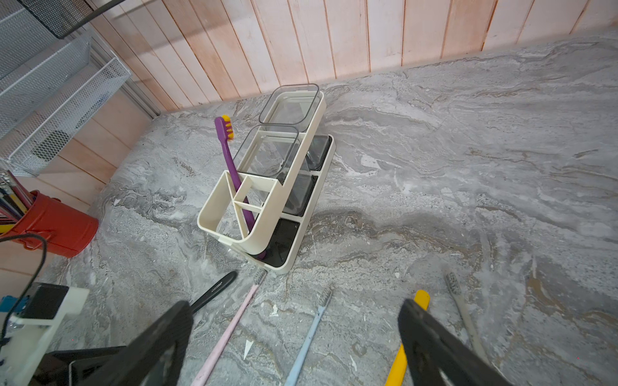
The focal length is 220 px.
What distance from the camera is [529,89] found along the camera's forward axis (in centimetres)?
32.2

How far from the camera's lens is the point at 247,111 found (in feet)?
1.84

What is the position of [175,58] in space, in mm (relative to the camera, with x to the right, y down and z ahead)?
(-337, -346, 604)

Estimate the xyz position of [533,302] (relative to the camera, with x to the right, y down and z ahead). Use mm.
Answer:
(227, 100, 207)

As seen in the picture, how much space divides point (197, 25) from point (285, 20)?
223 mm

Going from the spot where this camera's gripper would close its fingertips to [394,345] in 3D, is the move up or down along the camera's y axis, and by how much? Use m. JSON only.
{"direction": "down", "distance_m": 0.100}

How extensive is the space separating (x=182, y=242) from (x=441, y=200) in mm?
427

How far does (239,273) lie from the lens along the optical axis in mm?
328

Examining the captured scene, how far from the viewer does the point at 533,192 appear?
25.3 centimetres

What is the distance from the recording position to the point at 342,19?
428 mm

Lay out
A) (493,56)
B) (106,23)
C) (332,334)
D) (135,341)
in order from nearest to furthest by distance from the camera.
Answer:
(135,341) → (332,334) → (493,56) → (106,23)

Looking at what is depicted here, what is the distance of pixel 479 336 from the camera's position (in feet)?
0.68

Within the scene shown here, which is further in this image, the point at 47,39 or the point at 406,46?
the point at 47,39

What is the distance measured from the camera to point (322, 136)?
38.0 centimetres

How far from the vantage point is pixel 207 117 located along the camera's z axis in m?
0.62

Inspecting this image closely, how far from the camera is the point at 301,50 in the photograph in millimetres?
499

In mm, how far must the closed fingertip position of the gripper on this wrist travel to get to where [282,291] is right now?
213

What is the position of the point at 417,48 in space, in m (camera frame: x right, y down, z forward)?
(0.242, -0.264, 0.429)

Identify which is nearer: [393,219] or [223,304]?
[393,219]

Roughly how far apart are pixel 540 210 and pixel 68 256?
2.728 feet

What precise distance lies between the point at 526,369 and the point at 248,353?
0.28 meters

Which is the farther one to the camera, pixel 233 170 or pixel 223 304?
pixel 223 304

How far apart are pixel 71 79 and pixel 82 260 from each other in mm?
396

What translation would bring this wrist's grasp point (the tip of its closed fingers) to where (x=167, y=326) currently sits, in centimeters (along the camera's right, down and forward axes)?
(-4.4, -0.8, -2.3)

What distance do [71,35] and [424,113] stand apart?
0.80 metres

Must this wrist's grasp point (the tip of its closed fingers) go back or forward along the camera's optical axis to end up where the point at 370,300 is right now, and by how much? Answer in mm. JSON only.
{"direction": "forward", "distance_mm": 157}

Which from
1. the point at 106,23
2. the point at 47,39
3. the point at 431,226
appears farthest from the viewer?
the point at 106,23
